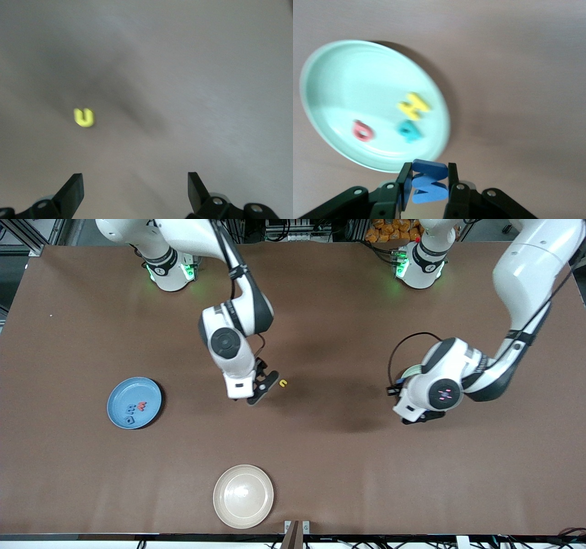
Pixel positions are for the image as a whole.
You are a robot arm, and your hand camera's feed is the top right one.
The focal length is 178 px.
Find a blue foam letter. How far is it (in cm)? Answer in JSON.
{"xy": [426, 181], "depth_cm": 14.4}
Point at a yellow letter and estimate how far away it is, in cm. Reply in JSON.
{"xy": [413, 106], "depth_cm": 23.3}
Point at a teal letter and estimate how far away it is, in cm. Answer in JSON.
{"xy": [410, 130], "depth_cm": 25.5}
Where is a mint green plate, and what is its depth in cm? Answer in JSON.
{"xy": [334, 68], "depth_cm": 23.1}
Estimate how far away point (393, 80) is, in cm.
22.8
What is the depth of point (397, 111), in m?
0.25
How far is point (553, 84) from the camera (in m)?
0.20
